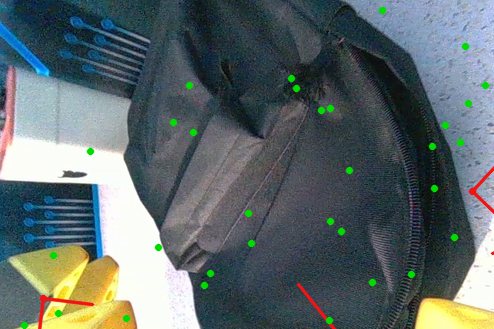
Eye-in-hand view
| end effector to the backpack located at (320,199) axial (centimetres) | 13.8 |
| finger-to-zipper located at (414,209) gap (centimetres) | 10.1 |
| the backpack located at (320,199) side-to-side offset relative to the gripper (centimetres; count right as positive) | +3.3 |
